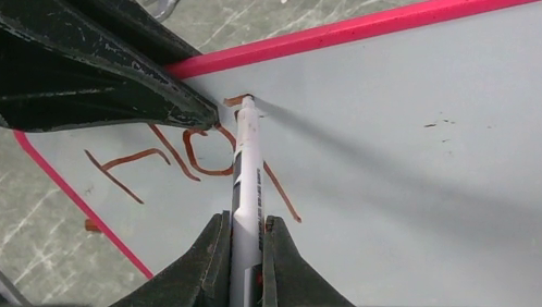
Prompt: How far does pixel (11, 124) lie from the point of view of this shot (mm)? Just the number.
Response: 178

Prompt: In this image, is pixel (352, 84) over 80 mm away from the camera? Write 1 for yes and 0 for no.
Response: 1

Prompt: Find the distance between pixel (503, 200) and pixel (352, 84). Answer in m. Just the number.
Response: 0.085

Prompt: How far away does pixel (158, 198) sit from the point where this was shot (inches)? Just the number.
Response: 9.6

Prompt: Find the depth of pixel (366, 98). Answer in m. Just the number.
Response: 0.174

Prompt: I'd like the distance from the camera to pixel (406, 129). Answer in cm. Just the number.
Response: 18.0

